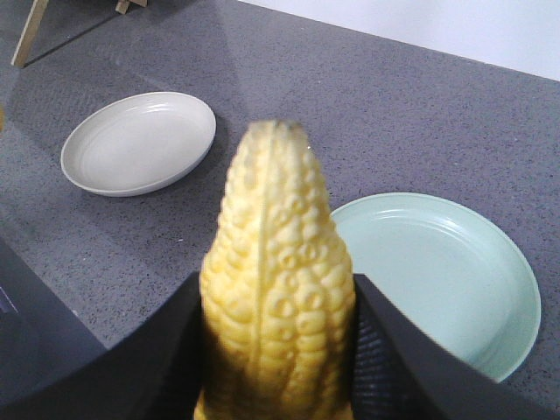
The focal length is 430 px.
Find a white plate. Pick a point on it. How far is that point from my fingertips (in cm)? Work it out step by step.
Where the fingertips would meet: pixel (280, 304), depth ≈ 12.0 cm
White plate: pixel (141, 143), depth ≈ 61.6 cm
Ahead = object depth − fingertip depth = 61.6 − 12.0 = 49.6 cm
Right of the fingertips ≈ -19.6 cm
Down from the fingertips ≈ -10.4 cm
Distance = √(ahead² + right² + down²) = √(49.6² + (-19.6)² + (-10.4)²) = 54.3 cm
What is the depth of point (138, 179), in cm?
56.0
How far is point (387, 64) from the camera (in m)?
0.659
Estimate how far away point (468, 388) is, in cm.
6.9
